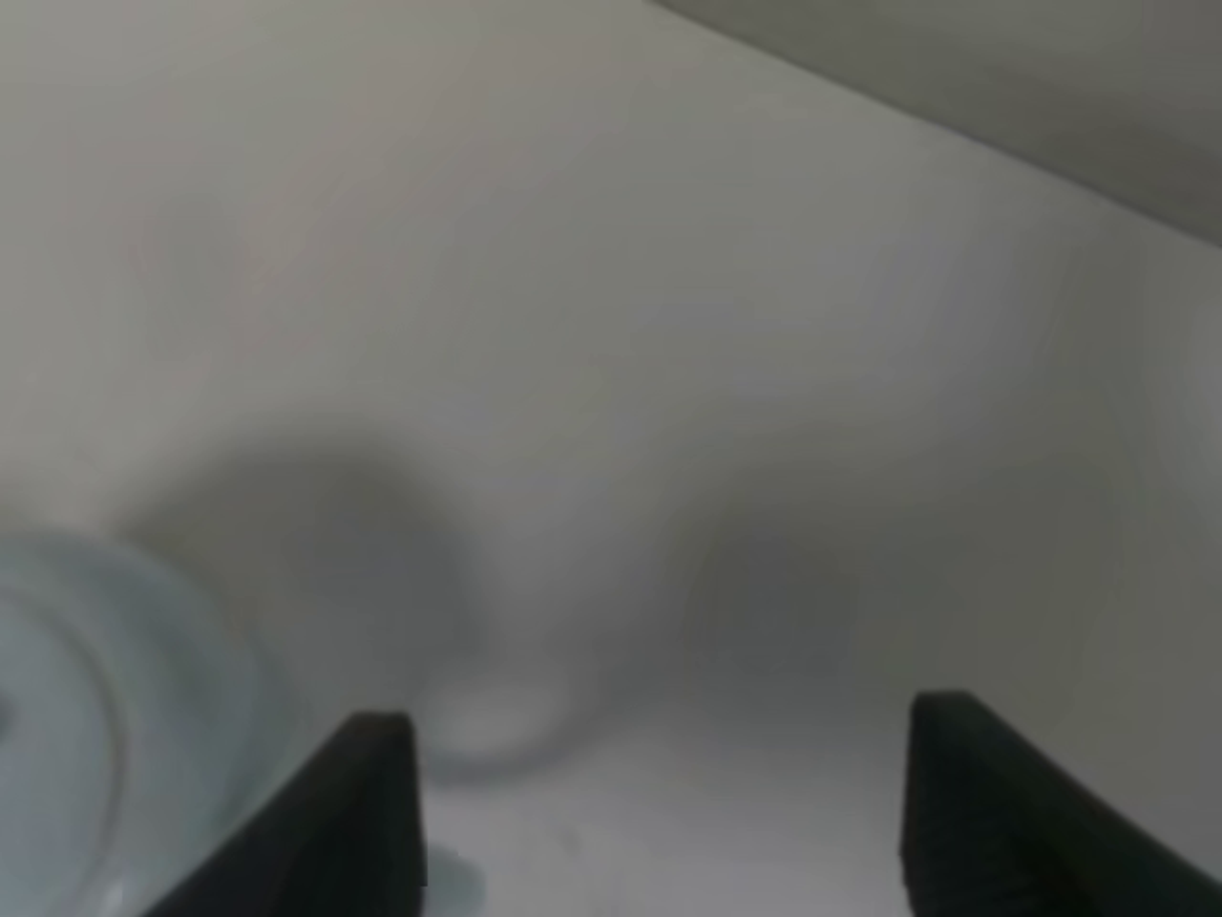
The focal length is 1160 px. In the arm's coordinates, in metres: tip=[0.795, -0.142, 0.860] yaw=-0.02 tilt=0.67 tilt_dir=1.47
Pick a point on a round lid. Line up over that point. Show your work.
Round lid: pixel (62, 740)
Going straight down, the gripper lands at: (576, 764)
Gap right in the picture ≈ -0.088 m
Gap up in the picture ≈ 0.004 m
Picture right, in the arm's axes = (cos(yaw), sin(yaw)) = (cos(-0.02), sin(-0.02)) = (1.000, -0.020)
Picture up, in the arm's axes = (-sin(yaw), cos(yaw)) = (0.020, 1.000)
Move = gap right * picture right + gap up * picture up = -0.088 * (1.000, -0.020) + 0.004 * (0.020, 1.000) = (-0.088, 0.006) m
Goal = tip + move = (0.795, -0.142) + (-0.088, 0.006) = (0.707, -0.136) m
Distance to move = sqrt((-0.088)^2 + 0.006^2) = 0.088 m
Lined up before moving (within 0.02 m)? 0.088 >= 0.02, so no
